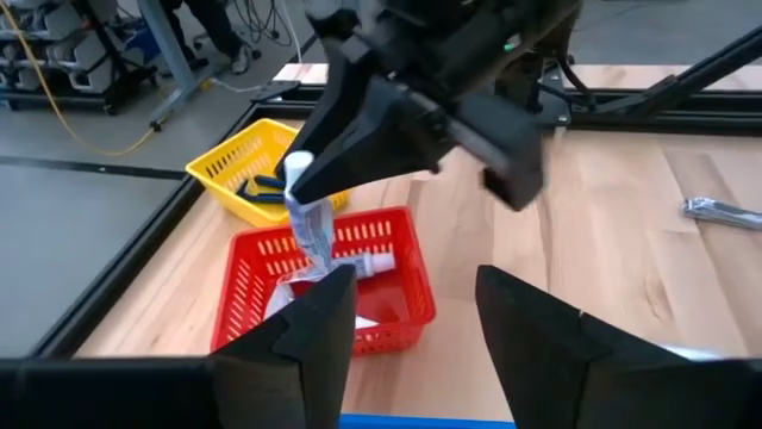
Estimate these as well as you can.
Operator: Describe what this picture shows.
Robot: A black robot gripper holds a white-capped tube over a red plastic basket on a wooden table, with a yellow basket behind it and another gripper's dark fingers in the foreground.
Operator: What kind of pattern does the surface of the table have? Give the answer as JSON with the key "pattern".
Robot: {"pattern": "wood grain"}
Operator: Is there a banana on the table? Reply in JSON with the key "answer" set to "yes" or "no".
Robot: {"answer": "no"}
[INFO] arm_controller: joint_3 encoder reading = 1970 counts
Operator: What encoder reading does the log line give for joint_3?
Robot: The log line gives a reading of 1970 counts for joint_3.
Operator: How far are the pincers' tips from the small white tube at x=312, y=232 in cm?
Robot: 13.6 centimetres
